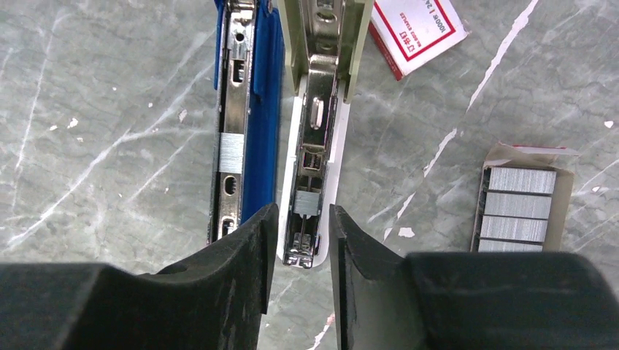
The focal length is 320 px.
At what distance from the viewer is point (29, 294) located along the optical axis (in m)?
0.032

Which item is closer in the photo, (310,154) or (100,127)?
(310,154)

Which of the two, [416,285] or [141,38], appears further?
[141,38]

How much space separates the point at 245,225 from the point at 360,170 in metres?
0.083

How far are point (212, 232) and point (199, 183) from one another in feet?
0.131

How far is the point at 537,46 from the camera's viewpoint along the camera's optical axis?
0.165m

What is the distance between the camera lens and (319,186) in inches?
6.13

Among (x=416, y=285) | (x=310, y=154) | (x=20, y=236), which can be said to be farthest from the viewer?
(x=20, y=236)

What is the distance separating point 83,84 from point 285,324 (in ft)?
0.609

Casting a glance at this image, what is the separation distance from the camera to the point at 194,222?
0.619 ft

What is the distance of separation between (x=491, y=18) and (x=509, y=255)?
6.84 inches

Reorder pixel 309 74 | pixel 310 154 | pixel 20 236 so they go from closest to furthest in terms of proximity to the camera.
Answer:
pixel 309 74, pixel 310 154, pixel 20 236

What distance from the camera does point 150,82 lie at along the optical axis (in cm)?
18.0

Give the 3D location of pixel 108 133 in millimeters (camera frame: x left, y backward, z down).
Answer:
(122, -185, -23)

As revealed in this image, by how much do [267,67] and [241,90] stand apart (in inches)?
0.88

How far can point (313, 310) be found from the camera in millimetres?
191

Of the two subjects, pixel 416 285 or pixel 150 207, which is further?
pixel 150 207

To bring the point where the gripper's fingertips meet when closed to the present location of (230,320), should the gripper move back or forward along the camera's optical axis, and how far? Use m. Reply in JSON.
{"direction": "back", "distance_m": 0.076}

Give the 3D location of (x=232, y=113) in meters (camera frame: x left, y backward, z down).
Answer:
(0.040, -0.152, -0.029)

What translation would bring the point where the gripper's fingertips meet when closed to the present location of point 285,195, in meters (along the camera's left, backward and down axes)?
(0.011, -0.028, -0.006)

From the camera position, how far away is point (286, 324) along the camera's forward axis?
0.634 ft

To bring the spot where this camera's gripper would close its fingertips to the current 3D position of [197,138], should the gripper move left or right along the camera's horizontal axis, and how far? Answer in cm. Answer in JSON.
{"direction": "left", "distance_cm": 6.2}

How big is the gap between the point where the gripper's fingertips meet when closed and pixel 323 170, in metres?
0.023

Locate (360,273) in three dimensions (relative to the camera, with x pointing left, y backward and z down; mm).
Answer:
(-9, -66, 21)

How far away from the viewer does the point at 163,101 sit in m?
0.181

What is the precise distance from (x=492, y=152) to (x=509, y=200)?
0.028 meters

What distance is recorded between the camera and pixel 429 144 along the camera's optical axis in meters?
0.175
